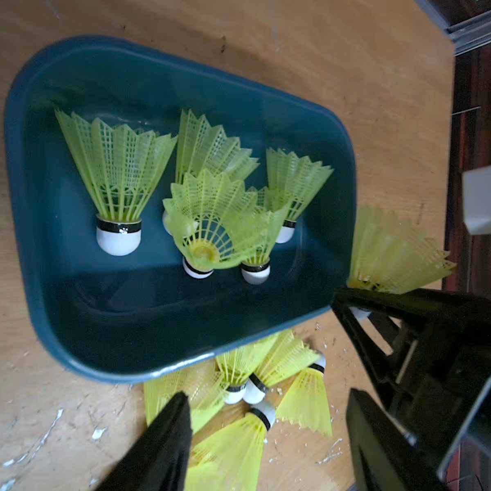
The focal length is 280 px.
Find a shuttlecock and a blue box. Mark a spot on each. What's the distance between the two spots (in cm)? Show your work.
Shuttlecock: at (120, 157), depth ≈ 15.1 cm
Blue box: at (125, 319), depth ≈ 20.1 cm
Difference across the image ≈ 9.8 cm
Depth difference = 20.1 − 15.1 = 5.0 cm
Straight-line distance = √(difference across the image² + depth difference²) = √(9.8² + 5.0²) = 11.0 cm
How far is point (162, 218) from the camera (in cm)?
21.4
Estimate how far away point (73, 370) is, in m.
0.130
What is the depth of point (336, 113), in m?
0.345
